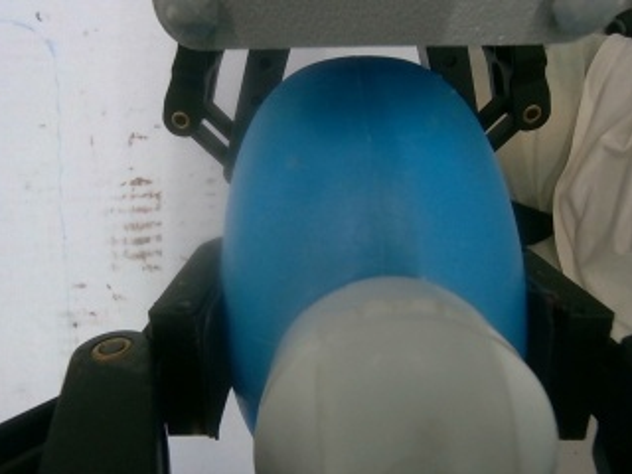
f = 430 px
* **additional distance point (202, 113) beyond the white cap seen at (403, 390) (meters):** 0.074
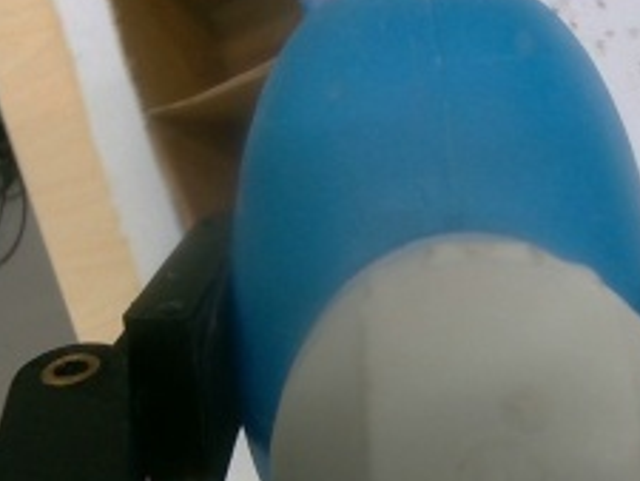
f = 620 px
* **additional distance point (24, 257) beyond the white cap seen at (490, 397) (meters):** 1.399
